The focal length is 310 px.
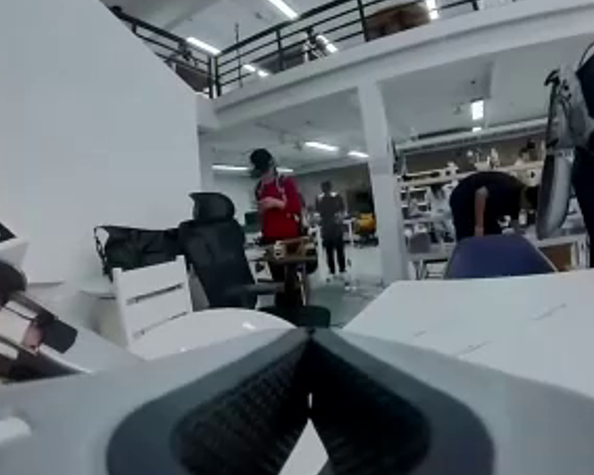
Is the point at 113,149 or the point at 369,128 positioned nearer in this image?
the point at 113,149

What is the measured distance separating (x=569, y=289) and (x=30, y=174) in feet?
6.25

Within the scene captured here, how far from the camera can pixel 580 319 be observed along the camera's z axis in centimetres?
45.1

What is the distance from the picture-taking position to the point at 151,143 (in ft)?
6.01

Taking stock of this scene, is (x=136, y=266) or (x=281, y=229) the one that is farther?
(x=281, y=229)

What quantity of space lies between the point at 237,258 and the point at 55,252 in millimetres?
890

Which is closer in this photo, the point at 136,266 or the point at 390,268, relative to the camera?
the point at 136,266

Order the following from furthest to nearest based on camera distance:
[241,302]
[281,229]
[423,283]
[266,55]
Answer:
[266,55] > [281,229] > [241,302] > [423,283]

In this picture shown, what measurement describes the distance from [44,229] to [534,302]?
1.73 m

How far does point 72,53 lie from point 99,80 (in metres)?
0.21

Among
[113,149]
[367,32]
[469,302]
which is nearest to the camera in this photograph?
[469,302]

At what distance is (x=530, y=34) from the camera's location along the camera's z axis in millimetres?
2212

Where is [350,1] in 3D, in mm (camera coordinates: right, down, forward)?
(661, -2967, 3248)

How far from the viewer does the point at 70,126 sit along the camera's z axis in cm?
133.8

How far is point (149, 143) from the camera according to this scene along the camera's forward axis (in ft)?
5.95

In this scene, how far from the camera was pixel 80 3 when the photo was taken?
4.422 feet

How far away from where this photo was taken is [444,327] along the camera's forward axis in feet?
1.91

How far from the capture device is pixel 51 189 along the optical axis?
124.1 centimetres

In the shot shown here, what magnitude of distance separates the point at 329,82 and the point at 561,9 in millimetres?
2615

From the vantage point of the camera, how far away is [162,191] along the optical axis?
1.88m

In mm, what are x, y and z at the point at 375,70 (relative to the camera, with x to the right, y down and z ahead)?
(849, -1789, 3019)

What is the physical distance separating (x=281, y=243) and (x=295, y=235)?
333mm

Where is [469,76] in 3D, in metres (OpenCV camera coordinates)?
(2.097, -1.881, 3.154)
